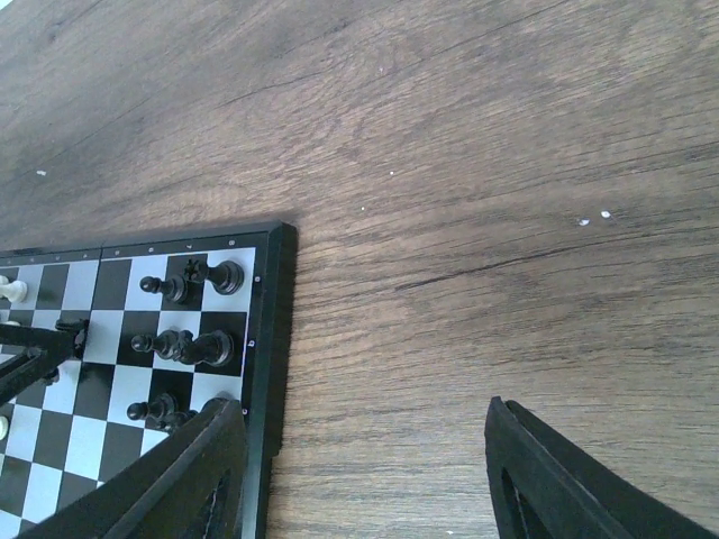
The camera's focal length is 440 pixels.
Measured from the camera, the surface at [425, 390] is 187 millimeters away.
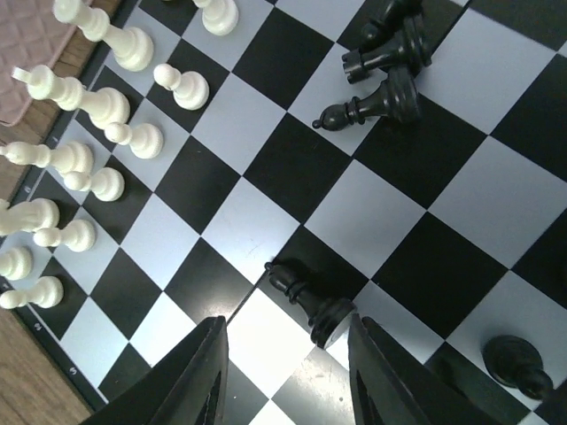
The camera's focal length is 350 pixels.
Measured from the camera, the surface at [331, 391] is 129 millimeters away.
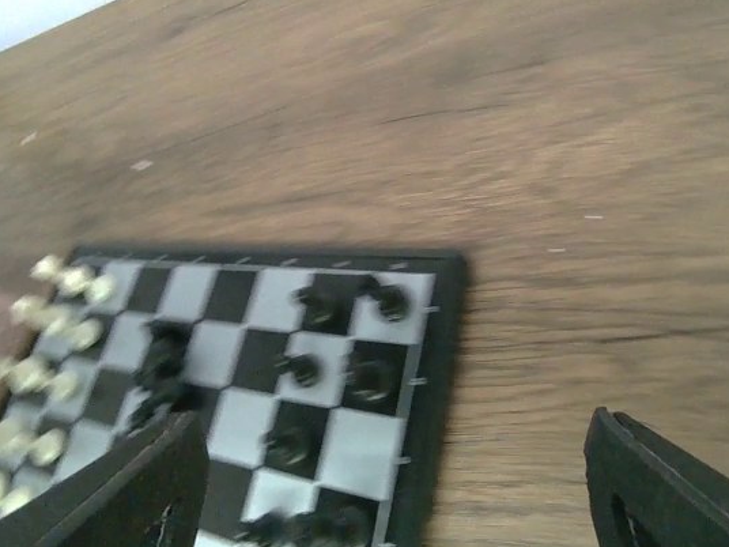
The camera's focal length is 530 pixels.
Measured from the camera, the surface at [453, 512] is 213 millimeters away.
